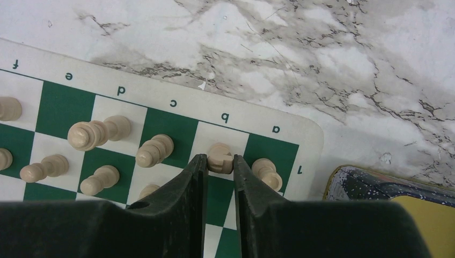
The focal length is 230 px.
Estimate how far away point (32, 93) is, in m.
0.16
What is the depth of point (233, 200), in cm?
17.3
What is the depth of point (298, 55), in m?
0.16
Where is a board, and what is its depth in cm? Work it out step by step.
Position in the image: (68, 91)
Edges: (14, 121), (323, 138)
Span in the image = sqrt((323 - 14)^2 + (138 - 121)^2) = 309 px
True span: about 22.1 cm
Distance from the camera = focal length * true span / span in the image = 230 * 22.1 / 309 = 16.4 cm
